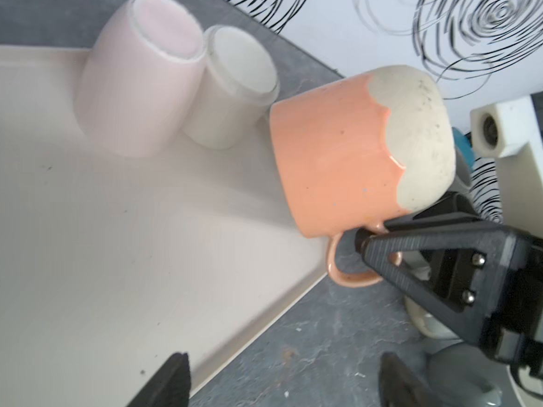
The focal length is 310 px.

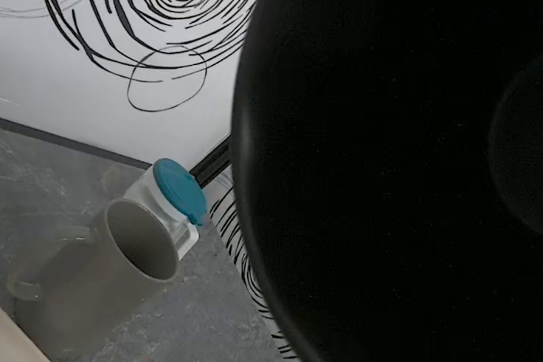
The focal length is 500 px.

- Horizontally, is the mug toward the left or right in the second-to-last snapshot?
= right
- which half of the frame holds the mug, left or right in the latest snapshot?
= left
